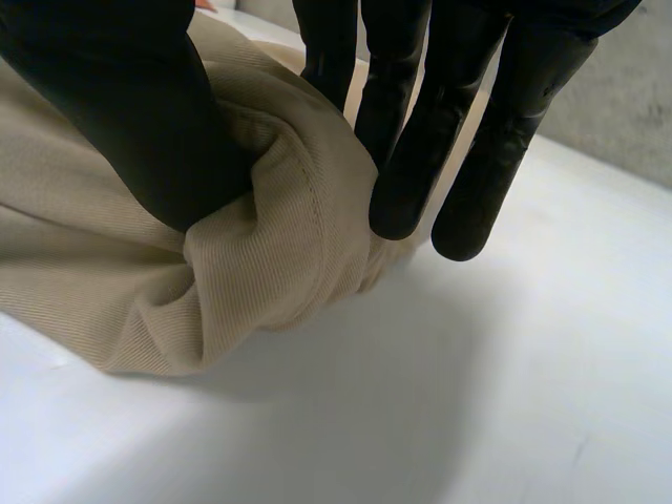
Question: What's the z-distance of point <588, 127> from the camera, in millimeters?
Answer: roughly 539 millimeters

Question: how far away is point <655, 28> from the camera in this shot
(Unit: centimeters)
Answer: roughly 47.3 centimeters

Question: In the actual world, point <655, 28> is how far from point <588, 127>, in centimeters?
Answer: roughly 12.0 centimeters

